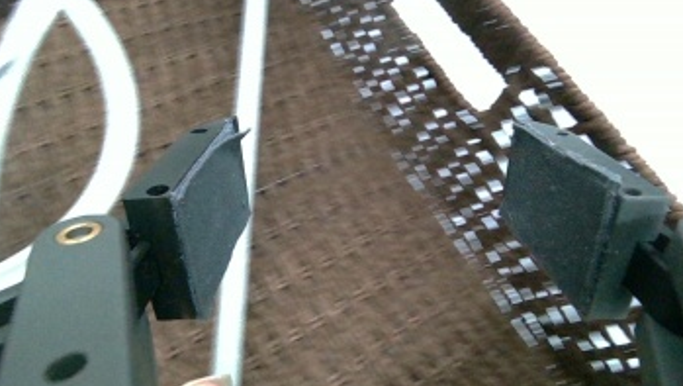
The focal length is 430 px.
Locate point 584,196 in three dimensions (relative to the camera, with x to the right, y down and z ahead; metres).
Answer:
(0.050, 0.001, 0.087)

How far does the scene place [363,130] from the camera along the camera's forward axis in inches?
10.47

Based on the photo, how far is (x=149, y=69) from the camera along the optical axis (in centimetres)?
25.5

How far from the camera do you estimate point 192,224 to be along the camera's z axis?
0.09 meters

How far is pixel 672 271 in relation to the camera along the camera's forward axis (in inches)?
2.76

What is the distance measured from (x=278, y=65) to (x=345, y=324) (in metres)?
0.17

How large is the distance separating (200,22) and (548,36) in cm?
27.7

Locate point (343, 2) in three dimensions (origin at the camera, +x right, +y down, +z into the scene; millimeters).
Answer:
(1, -118, 261)

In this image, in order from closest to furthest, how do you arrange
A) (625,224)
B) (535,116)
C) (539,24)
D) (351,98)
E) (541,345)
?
(625,224), (535,116), (541,345), (351,98), (539,24)

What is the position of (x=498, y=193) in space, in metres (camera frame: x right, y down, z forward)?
(0.078, 0.000, 0.208)

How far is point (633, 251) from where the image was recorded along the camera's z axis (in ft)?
0.27

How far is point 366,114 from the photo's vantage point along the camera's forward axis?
27.1 centimetres

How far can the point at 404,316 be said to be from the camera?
0.726ft

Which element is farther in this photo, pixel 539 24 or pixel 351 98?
pixel 539 24

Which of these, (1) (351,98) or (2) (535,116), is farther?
(1) (351,98)

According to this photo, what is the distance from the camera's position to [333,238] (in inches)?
9.13

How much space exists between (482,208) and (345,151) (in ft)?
0.28

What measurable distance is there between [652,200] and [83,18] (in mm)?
303

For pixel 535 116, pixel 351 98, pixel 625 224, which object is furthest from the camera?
pixel 351 98

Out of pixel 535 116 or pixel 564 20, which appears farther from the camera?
pixel 564 20

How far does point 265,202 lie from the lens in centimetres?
23.3

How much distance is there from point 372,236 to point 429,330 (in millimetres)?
58

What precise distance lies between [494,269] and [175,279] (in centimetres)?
19.1
